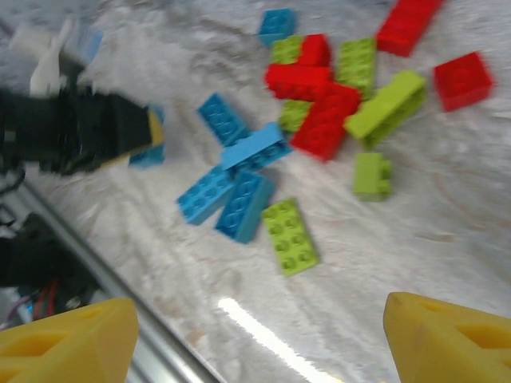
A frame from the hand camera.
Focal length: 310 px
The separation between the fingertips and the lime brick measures 0.180 metres.
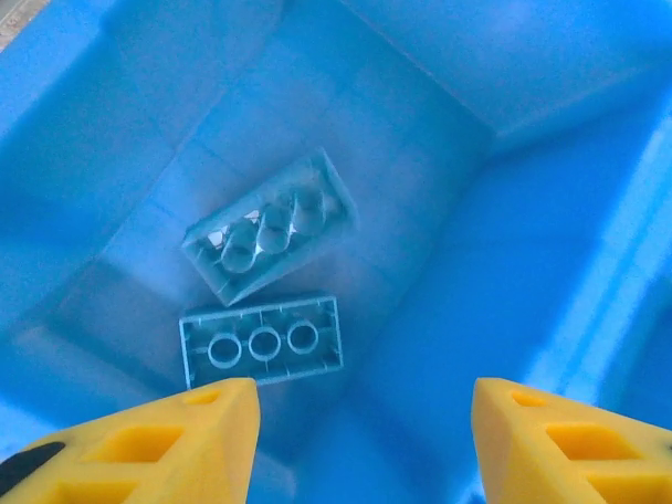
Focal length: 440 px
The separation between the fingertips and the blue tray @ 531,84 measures 0.161 metres.
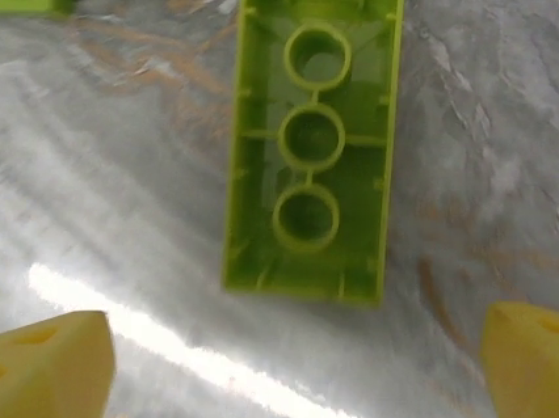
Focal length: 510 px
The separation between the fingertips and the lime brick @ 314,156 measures 0.035 metres.
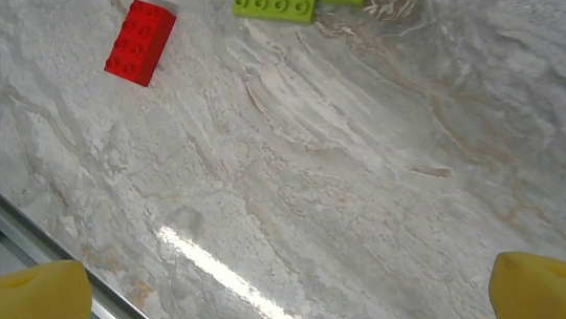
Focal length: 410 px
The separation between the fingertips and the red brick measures 0.273 metres.
